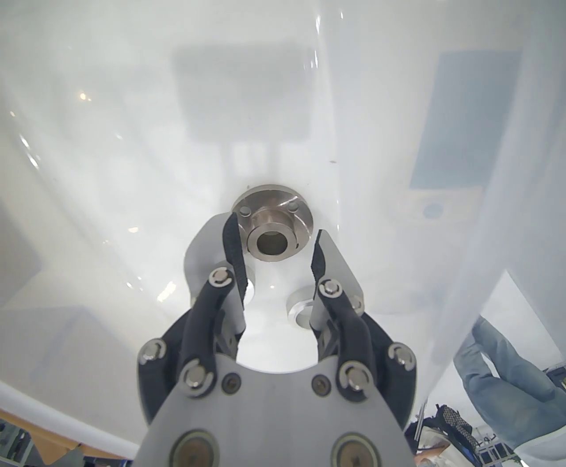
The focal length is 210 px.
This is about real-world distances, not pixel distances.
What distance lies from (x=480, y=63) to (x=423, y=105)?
3.6 centimetres

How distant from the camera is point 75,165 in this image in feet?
0.39

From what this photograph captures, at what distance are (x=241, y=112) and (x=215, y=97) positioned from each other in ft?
0.05

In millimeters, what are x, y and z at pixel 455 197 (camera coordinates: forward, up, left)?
(143, 27, -126)

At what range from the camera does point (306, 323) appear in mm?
203

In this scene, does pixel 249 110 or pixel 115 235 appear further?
pixel 115 235

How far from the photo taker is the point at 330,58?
98 mm

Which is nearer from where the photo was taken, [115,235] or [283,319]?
[115,235]

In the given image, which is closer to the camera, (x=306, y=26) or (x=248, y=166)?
(x=306, y=26)

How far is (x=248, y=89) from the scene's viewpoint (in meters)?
0.10

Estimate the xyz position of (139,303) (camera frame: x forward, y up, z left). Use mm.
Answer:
(189, -62, 125)

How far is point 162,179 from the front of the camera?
0.419ft

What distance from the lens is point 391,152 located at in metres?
0.12

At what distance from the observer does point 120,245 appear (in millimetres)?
153

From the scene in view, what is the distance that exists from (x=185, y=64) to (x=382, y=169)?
122 mm

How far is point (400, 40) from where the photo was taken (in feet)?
0.31

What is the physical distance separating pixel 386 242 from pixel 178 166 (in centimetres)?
15.5

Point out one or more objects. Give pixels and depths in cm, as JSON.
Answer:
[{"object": "flange", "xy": [302, 216], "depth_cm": 13.3}]
